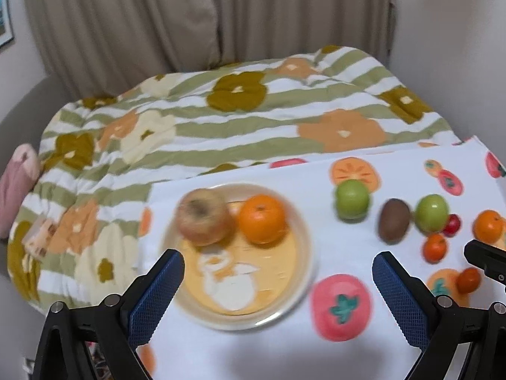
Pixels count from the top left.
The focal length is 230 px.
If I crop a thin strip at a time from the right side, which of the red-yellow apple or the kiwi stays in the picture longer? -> The red-yellow apple
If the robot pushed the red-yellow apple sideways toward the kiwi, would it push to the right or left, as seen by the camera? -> Right
